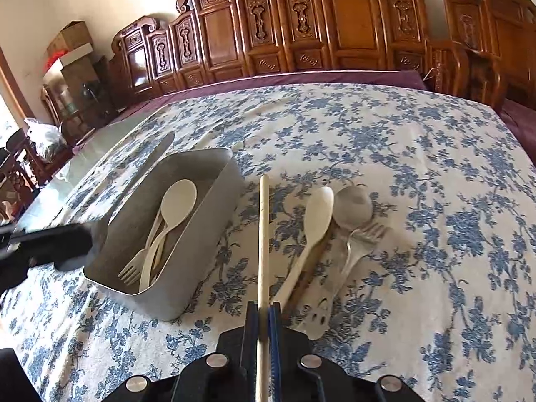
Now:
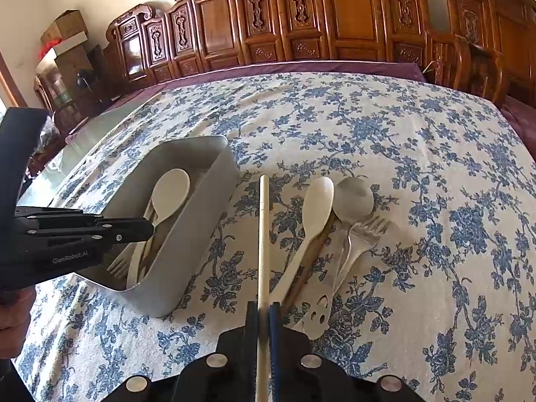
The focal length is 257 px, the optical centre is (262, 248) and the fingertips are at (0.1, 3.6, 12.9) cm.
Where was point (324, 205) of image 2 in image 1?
[324, 213]
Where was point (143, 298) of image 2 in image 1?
[151, 303]
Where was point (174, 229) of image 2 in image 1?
[182, 237]
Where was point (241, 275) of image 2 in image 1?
[246, 280]
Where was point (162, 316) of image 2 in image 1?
[170, 319]
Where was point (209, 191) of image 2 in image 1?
[215, 201]
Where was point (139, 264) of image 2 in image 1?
[150, 272]
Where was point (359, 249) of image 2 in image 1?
[358, 254]
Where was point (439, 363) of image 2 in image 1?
[436, 361]
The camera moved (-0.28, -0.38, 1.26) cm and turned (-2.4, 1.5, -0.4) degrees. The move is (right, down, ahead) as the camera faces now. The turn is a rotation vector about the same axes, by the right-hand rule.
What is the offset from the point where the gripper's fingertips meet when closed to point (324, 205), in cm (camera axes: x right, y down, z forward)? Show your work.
In image 1: (324, 213)
Lens distortion: small
Without the rotation = (324, 213) rotated by (2.4, -1.5, 0.4) degrees = (318, 203)
Disparity in x = 318 - 324 = -6 px, too small to triangulate
Depth: about 23.5 cm
Right of the camera = (x - centre x) * depth / focal length = (324 - 262) * 23.5 / 257 = 5.7 cm
Down from the camera = (y - centre y) * depth / focal length = (205 - 248) * 23.5 / 257 = -3.9 cm
Offset = (right, down, depth) - fingertips = (5.7, -3.9, 23.5) - (0.1, 3.6, 12.9) = (5.6, -7.5, 10.6) cm
Between the fingers? no
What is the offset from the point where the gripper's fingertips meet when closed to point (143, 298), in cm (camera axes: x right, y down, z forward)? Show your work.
In image 1: (151, 303)
Lens distortion: too large to triangulate
Depth: about 18.9 cm
Right of the camera: about -9.6 cm
Down from the camera: about 4.1 cm
Offset = (right, down, depth) - fingertips = (-9.6, 4.1, 18.9) - (0.1, 3.6, 12.9) = (-9.7, 0.5, 6.0) cm
Between the fingers? no
